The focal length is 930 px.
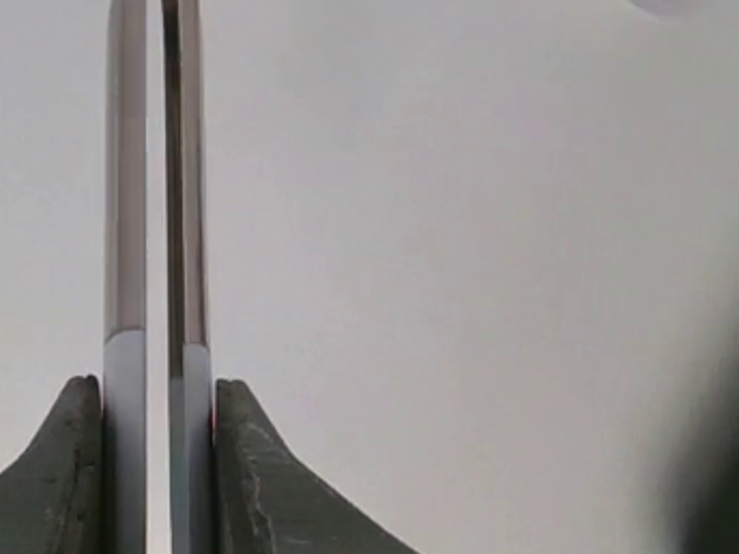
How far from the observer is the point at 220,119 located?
0.271m

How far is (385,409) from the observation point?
0.959ft

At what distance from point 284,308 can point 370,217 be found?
0.038m

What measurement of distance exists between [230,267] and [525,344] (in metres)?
0.096

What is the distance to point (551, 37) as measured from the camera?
29.9 centimetres

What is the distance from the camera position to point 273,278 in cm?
27.9

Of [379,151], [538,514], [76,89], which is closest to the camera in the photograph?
[76,89]

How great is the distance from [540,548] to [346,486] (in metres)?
0.067

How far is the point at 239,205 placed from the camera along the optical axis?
0.900 ft

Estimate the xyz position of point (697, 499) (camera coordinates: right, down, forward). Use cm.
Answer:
(10.3, 7.2, 32.4)

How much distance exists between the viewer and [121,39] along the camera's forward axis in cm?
26.3

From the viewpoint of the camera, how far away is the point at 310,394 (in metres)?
0.285

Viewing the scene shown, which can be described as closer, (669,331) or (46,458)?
(46,458)

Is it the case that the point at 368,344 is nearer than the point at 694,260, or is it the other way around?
the point at 368,344

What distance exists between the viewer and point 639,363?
0.315 m

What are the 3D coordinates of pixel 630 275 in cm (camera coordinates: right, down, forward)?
(7.9, 0.0, 31.2)

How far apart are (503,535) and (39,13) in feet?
0.705

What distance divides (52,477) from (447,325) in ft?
0.683

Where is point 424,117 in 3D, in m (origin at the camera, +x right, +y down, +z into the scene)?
(0.015, -0.048, 0.290)

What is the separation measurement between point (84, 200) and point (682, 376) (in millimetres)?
197

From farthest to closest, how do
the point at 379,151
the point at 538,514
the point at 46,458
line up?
the point at 538,514
the point at 379,151
the point at 46,458

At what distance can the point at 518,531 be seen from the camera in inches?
12.10

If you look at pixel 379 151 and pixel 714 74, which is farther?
pixel 714 74
